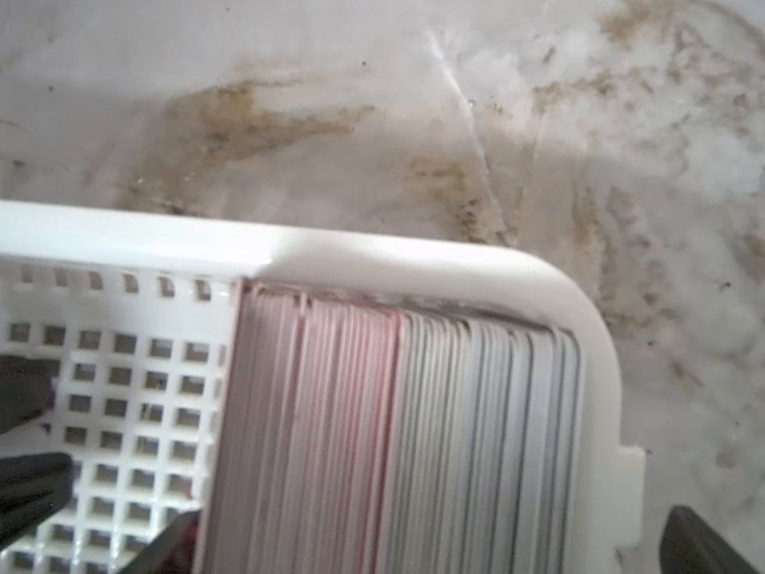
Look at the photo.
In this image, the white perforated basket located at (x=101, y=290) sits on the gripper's left.
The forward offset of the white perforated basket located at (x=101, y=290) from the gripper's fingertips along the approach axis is 4.7 cm.
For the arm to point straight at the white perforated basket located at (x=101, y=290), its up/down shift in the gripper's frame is 2.2 cm up.
